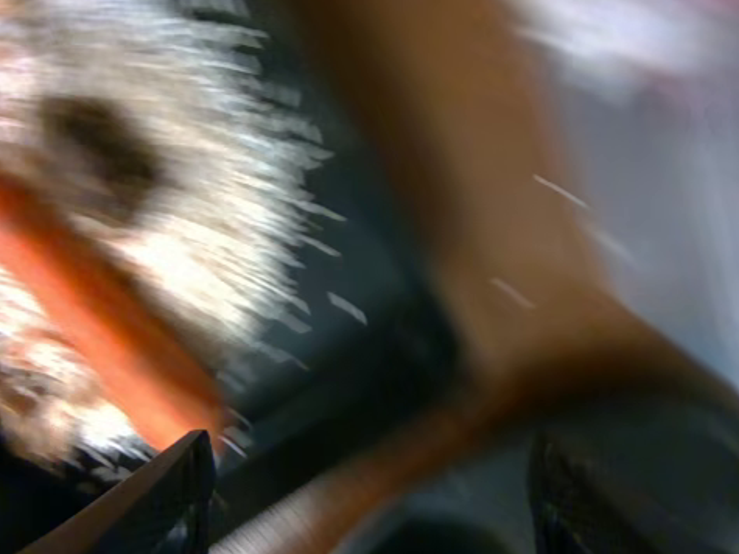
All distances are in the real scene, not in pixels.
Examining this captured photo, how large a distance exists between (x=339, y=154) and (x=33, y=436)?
16.1cm

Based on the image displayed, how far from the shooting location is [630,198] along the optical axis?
226 millimetres

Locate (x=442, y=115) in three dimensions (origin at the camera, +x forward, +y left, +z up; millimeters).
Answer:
(194, -28, 62)

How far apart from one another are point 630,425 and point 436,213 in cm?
17.3

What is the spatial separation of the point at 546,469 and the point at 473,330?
14.9 cm

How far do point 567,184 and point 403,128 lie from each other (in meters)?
0.08

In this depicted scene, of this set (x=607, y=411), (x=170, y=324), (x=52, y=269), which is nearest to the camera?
(x=52, y=269)

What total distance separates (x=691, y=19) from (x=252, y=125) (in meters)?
0.18

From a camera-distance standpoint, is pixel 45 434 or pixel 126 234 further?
pixel 45 434

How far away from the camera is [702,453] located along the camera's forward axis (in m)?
0.30

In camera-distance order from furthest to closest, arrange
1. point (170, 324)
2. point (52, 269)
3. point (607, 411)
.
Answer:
point (607, 411), point (170, 324), point (52, 269)

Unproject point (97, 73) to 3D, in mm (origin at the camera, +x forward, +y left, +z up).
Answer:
(157, 85, 63)

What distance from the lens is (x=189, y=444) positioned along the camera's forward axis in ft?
0.28

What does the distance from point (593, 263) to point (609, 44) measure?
3.70 inches

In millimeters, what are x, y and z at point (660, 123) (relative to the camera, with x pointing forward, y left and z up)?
(215, -126, 66)

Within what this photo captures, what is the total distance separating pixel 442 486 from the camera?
261 mm

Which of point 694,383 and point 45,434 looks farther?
point 694,383

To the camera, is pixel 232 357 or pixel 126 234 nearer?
pixel 126 234

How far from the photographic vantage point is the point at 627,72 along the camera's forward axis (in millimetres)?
203

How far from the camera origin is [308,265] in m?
0.20

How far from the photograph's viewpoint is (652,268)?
24.3 cm

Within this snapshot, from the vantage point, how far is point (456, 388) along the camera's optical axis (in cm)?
24.2

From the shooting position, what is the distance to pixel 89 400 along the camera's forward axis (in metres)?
0.19
